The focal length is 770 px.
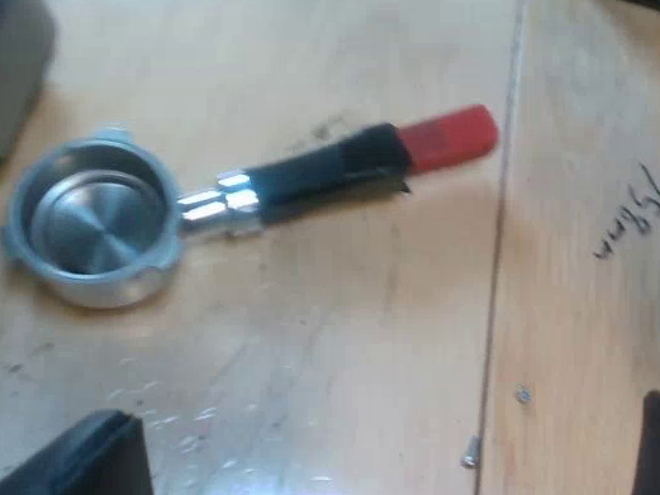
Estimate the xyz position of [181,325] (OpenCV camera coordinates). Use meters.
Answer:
(-0.060, 0.032, 0.314)

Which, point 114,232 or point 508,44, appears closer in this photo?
point 114,232

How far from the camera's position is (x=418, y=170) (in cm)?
34.2

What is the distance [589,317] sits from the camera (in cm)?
34.3

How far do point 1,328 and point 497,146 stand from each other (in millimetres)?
237

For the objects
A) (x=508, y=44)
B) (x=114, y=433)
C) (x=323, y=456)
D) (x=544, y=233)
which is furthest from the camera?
(x=508, y=44)

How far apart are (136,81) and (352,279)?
5.43 inches

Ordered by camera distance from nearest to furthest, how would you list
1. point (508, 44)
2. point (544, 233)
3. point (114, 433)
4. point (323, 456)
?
1. point (114, 433)
2. point (323, 456)
3. point (544, 233)
4. point (508, 44)

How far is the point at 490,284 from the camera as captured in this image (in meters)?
0.34

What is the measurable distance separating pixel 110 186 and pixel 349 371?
0.12m

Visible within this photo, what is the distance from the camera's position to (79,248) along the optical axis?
12.19 inches

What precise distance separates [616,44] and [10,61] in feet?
1.01

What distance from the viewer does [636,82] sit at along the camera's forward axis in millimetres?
414

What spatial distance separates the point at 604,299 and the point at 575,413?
5.9cm

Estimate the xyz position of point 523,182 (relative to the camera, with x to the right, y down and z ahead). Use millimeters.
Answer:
(95, -32, 373)

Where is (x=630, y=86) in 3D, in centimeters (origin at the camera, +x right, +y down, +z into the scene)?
(16.1, -8.6, 41.3)

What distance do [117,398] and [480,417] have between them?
14.5 centimetres

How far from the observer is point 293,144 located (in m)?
0.36

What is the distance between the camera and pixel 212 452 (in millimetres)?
291

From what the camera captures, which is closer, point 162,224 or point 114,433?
point 114,433

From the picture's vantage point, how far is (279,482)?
11.40 inches

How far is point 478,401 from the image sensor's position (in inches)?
12.46
